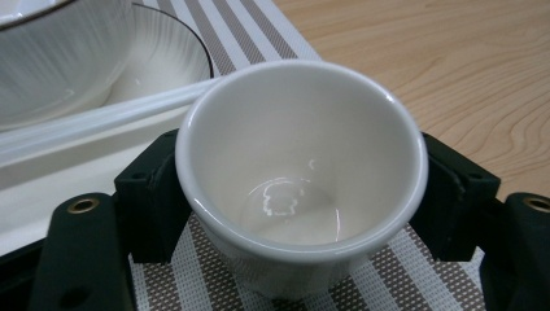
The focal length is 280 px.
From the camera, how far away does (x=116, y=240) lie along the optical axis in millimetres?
58

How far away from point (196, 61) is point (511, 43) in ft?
0.78

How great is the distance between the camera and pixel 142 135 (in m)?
0.15

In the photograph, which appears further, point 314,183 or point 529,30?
point 529,30

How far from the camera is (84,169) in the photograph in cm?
14.0

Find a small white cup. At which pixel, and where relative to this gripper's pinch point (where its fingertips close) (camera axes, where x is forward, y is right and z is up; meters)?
[301, 175], offset (0.014, 0.007, -0.013)

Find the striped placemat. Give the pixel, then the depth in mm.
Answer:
[415,277], 118 mm

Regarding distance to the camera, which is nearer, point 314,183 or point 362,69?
point 314,183

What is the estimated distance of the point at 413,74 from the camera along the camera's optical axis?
0.637 ft

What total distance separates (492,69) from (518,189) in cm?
10.1

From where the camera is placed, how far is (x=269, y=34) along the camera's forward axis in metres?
0.22

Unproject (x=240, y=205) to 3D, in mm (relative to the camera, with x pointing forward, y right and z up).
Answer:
(119, -15, -21)

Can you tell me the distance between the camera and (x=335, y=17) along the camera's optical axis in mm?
236

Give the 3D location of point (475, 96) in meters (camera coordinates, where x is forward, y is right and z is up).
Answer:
(0.182, 0.130, 0.039)

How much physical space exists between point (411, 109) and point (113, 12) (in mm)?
167

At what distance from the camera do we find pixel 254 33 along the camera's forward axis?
22.2 cm

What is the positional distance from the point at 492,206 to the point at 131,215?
9.2cm

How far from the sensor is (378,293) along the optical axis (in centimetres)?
11.4

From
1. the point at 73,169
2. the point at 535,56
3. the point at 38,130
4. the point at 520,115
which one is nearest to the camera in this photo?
the point at 38,130
